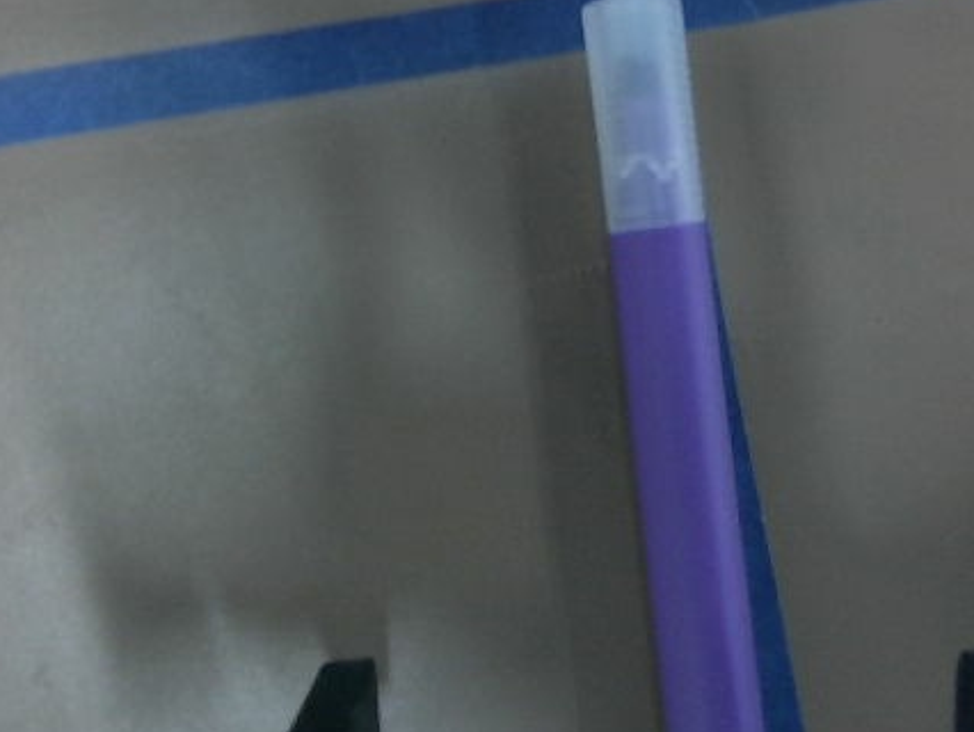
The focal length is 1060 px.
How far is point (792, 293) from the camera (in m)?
0.180
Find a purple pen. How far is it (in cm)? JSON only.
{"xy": [632, 30], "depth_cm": 16.1}
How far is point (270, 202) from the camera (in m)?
0.164
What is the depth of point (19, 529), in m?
0.158
